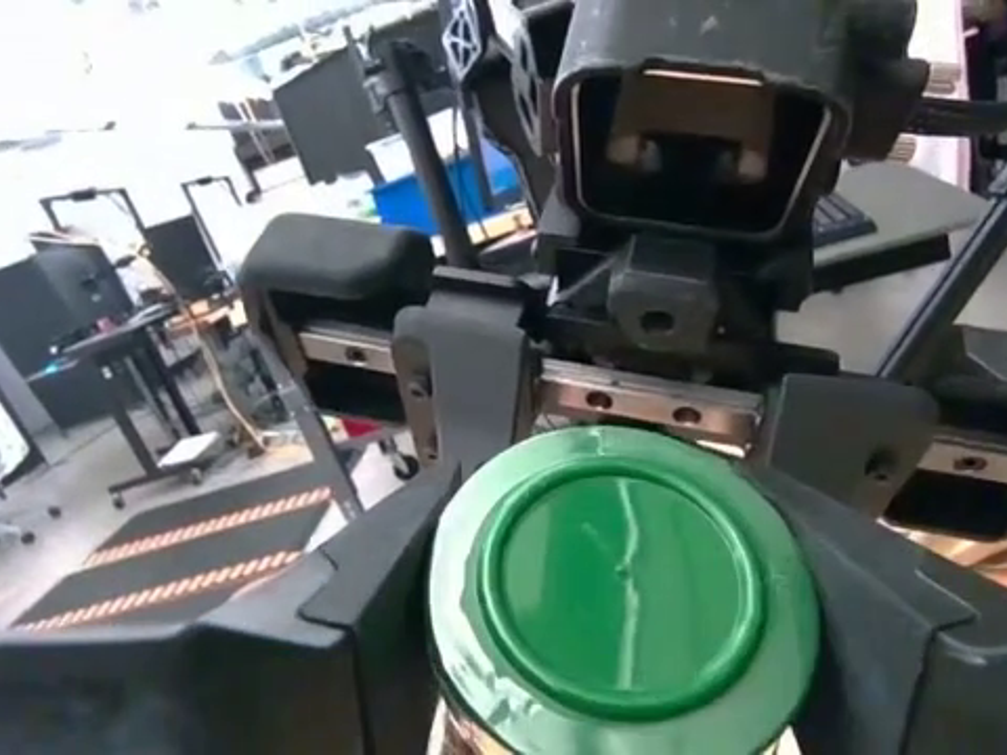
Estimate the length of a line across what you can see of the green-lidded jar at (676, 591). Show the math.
Actual span ~ 4.4 cm
Opposite edges: (429, 591), (812, 591)
Span in pixels = 812 - 429 = 383 px
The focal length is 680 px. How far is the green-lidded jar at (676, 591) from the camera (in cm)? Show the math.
Distance = focal length * actual span / span in pixels = 680 * 4.4 / 383 = 7.8 cm
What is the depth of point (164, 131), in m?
4.822
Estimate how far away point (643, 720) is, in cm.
6.8
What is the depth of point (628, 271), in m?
0.136
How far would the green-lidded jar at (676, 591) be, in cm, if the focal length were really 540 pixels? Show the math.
Distance = focal length * actual span / span in pixels = 540 * 4.4 / 383 = 6.2 cm
